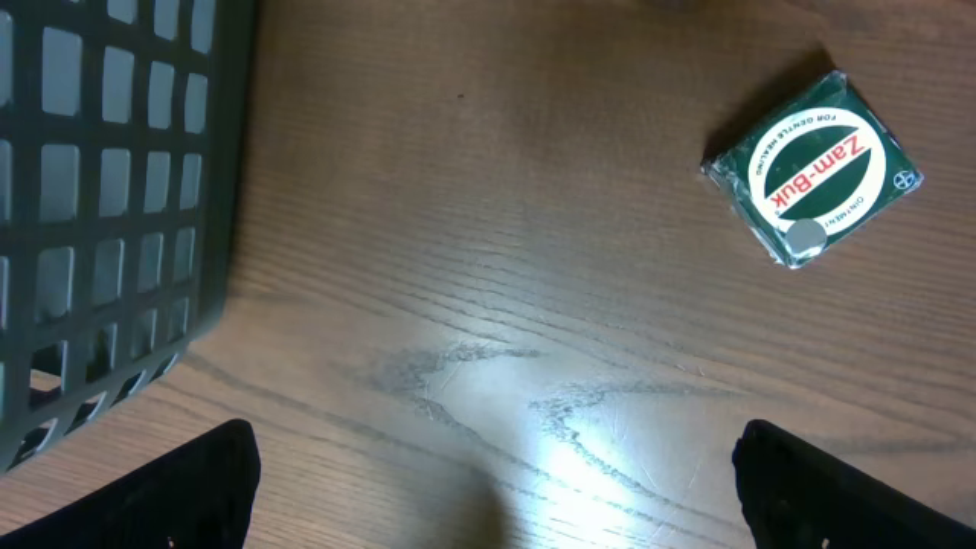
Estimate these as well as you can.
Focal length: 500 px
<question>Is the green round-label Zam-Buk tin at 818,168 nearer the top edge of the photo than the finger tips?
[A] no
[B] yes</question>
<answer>B</answer>
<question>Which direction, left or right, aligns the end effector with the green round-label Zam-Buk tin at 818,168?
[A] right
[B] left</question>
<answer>A</answer>
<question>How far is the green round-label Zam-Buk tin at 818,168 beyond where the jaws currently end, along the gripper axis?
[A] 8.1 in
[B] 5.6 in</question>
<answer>B</answer>
